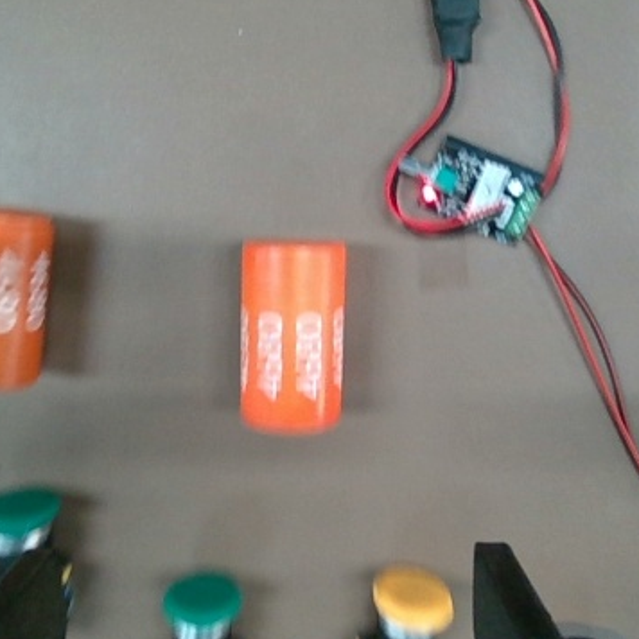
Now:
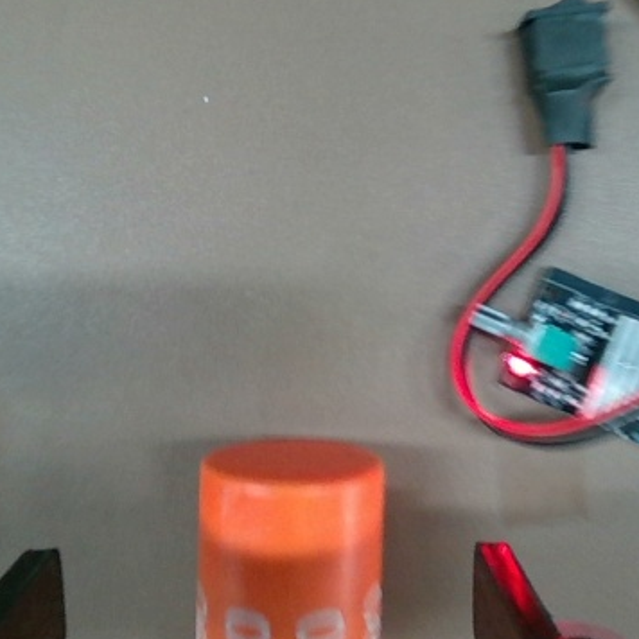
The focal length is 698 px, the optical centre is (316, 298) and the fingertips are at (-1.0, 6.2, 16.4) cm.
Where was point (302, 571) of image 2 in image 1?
[300, 294]
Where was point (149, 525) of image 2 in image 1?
[210, 292]
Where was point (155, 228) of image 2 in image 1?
[209, 113]
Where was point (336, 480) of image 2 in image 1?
[318, 247]
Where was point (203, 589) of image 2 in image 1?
[245, 309]
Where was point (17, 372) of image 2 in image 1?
[127, 202]
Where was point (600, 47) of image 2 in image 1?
[476, 1]
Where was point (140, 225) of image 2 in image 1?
[200, 111]
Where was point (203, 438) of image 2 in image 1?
[241, 240]
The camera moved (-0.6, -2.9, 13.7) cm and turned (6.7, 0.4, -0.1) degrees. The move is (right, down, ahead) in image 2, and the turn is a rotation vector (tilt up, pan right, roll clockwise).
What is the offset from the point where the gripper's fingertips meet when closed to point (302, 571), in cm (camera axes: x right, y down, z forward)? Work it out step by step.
In image 1: (300, 294)
Lens distortion: small
With the camera's turn undone = (300, 294) rotated by (-6.7, -0.4, 0.1) degrees = (295, 376)
Parallax in y = 376 - 571 = -195 px
Pixels from centre = 376 - 298 = 78 px
Depth = (focal length · move down - pixels from centre · move ahead) / parallax = (698 · (-2.9) - 78 · 13.7) / (-195) = (-2024.2 - 1068.6) / (-195) = -3092.8 / (-195) = 15.9 cm
Right of the camera = (x - centre x) · depth / focal length = (302 - 316) · 15.9 / 698 = -0.3 cm
Down from the camera = (y - centre y) · depth / focal length = (571 - 298) · 15.9 / 698 = 6.2 cm
From the fingertips = (right, down, depth) - fingertips = (-0.3, 6.2, 15.9) - (-1.0, 6.2, 16.4) = (0.7, 0.0, -0.5) cm
Between the fingers? yes
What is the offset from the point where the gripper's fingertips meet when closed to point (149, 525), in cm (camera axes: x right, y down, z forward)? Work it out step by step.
In image 1: (210, 292)
Lens distortion: small
With the camera's turn undone = (210, 292) rotated by (-6.7, -0.4, 0.1) degrees = (204, 374)
Parallax in y = 374 - 525 = -151 px
Pixels from centre = 374 - 298 = 76 px
Depth = (focal length · move down - pixels from centre · move ahead) / parallax = (698 · (-2.9) - 76 · 13.7) / (-151) = (-2024.2 - 1041.2) / (-151) = -3065.4 / (-151) = 20.3 cm
Right of the camera = (x - centre x) · depth / focal length = (149 - 316) · 20.3 / 698 = -4.9 cm
Down from the camera = (y - centre y) · depth / focal length = (525 - 298) · 20.3 / 698 = 6.6 cm
From the fingertips = (right, down, depth) - fingertips = (-4.9, 6.6, 20.3) - (-1.0, 6.2, 16.4) = (-3.9, 0.4, 3.9) cm
Between the fingers? no
